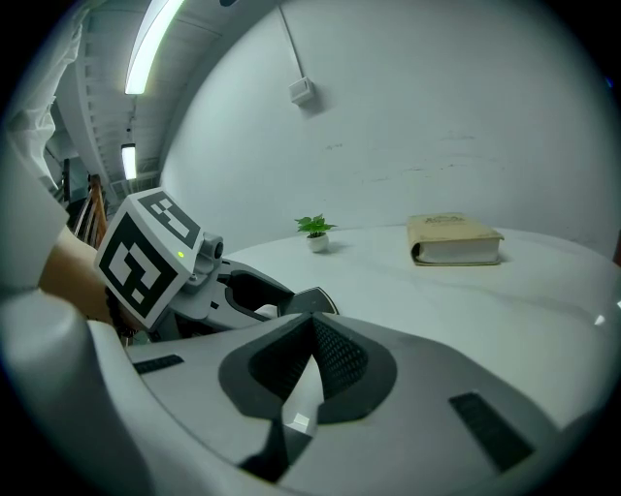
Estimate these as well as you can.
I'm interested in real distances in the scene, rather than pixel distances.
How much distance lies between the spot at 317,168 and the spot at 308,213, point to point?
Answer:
0.198 m
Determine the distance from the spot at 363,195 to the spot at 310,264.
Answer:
0.334 m
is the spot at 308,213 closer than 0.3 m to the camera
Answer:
no
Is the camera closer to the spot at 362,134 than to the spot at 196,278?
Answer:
no
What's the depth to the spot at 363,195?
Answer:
0.500 m
